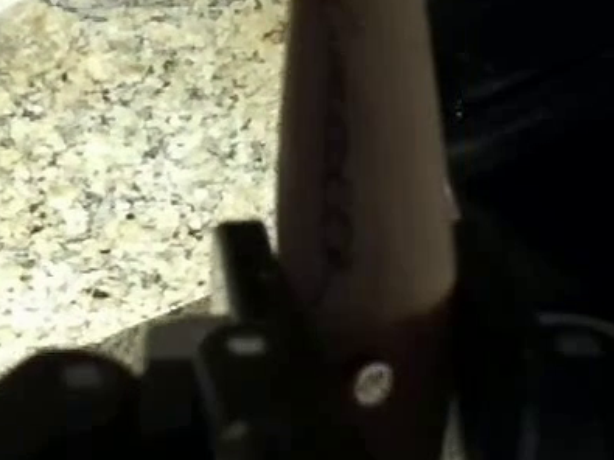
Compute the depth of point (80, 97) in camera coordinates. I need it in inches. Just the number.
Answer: 22.4
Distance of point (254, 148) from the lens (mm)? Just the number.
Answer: 615
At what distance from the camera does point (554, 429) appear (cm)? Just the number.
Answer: 12.1
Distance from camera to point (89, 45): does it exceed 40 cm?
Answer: yes
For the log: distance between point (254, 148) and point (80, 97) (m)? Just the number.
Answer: 0.100
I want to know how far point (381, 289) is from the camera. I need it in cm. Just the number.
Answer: 15.1
